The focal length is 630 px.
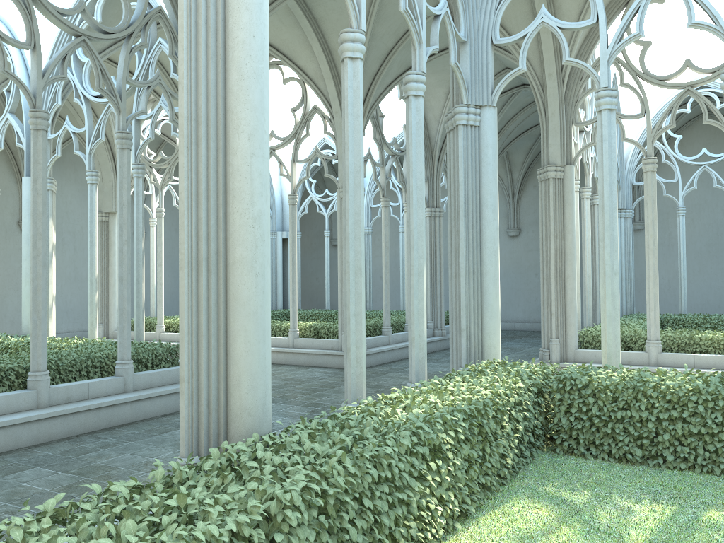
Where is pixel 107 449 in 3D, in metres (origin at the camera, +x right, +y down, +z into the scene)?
(-2.89, 2.02, 7.11)

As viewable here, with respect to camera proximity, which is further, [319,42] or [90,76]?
[90,76]

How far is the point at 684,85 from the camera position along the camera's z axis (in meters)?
11.0

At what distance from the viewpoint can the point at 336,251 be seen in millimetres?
29570

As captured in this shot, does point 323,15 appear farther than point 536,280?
No

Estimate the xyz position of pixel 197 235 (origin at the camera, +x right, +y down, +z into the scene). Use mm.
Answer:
(-1004, -222, 3831)

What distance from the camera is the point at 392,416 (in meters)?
4.59

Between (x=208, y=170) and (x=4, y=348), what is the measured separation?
383 inches

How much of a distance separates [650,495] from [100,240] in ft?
55.3

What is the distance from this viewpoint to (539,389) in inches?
259

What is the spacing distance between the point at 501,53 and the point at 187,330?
1376 cm

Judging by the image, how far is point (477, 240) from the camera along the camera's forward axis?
785 centimetres

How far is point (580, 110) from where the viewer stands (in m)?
14.1

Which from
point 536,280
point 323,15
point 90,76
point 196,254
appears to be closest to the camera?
point 196,254

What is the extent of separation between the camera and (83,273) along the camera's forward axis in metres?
22.6

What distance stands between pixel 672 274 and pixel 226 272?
21999 millimetres

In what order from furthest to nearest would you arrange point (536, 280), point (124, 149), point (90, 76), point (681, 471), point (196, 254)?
point (536, 280)
point (90, 76)
point (124, 149)
point (681, 471)
point (196, 254)

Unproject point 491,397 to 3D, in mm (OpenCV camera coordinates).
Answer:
(1093, 1069, 5311)

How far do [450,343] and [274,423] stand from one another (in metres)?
2.57

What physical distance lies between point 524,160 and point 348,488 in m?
22.8

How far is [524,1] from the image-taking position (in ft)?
37.4

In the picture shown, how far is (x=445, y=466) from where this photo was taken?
427cm
